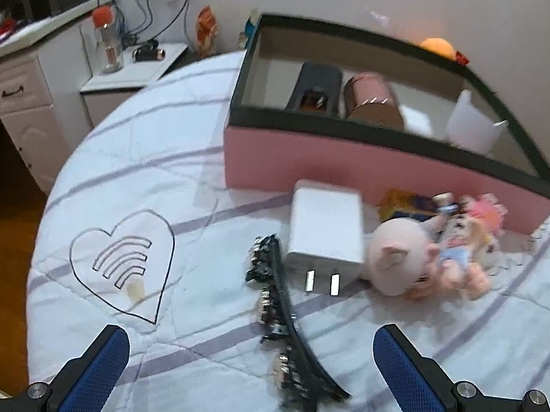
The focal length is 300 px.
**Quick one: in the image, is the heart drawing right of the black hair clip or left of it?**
left

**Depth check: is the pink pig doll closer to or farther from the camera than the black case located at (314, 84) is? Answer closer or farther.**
closer

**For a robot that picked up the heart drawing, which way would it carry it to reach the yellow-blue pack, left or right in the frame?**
right

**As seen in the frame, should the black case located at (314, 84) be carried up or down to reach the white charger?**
down

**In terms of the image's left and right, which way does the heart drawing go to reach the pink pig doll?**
right

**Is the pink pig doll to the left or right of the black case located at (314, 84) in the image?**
right

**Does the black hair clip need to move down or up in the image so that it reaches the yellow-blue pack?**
up

